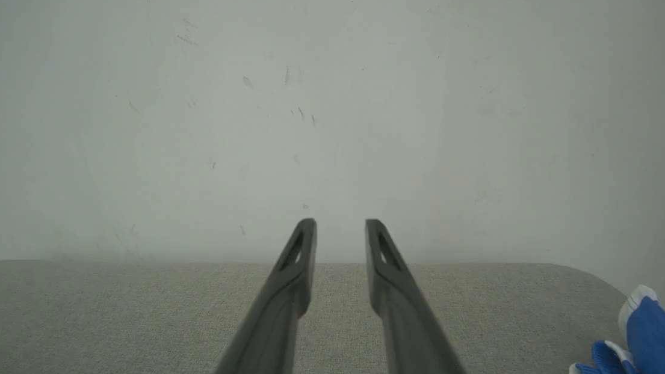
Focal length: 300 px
Where along the depth axis is the point at [602, 258], counting from the camera?
[A] 346 millimetres [B] 238 millimetres [C] 164 millimetres [D] 504 millimetres
[D]

how far the point at [34, 211] from the point at [602, 258]
[A] 1125 millimetres [B] 612 millimetres [C] 2067 millimetres
[A]

Taking the point at [635, 365] as the closer one, how much farther is the point at [487, 171]?
[A] 161 millimetres [B] 279 millimetres
[B]

